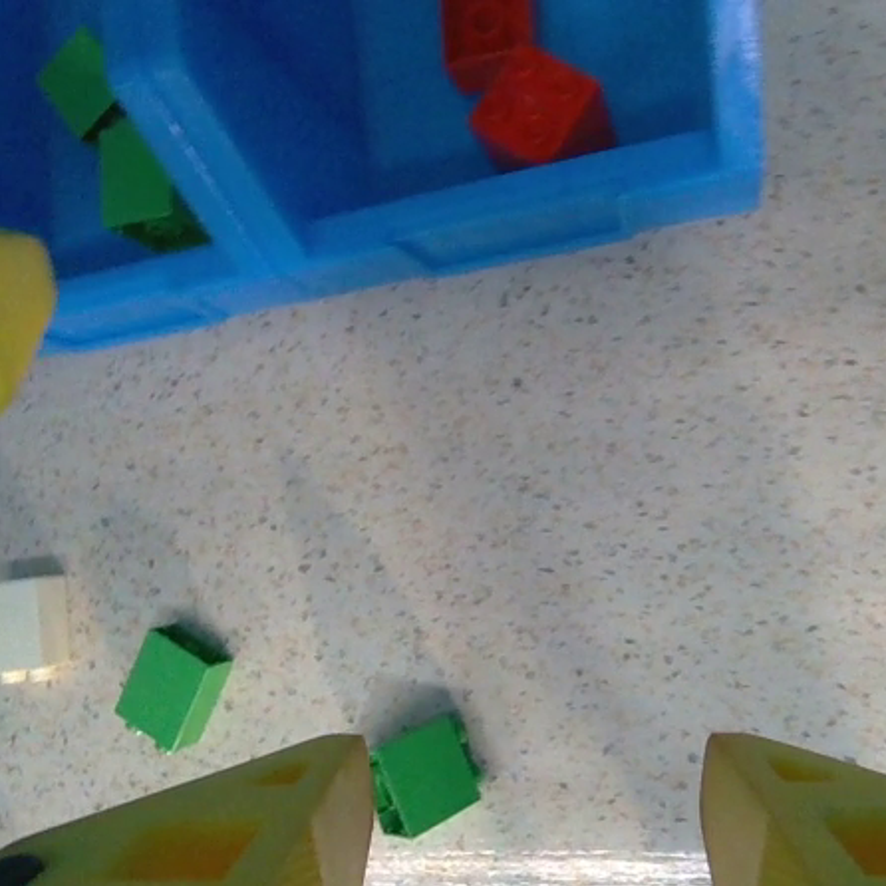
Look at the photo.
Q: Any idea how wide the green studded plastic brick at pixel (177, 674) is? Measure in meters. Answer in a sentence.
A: The estimated width of the green studded plastic brick at pixel (177, 674) is 0.036 m.
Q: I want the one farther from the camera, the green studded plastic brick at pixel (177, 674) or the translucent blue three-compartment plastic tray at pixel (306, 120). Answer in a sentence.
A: Of the green studded plastic brick at pixel (177, 674) and the translucent blue three-compartment plastic tray at pixel (306, 120), the camera is farther from the green studded plastic brick.
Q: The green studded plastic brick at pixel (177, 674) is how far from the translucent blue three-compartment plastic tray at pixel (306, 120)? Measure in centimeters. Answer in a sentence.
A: The green studded plastic brick at pixel (177, 674) lies at a distance from the translucent blue three-compartment plastic tray at pixel (306, 120) of about 20.8 cm.
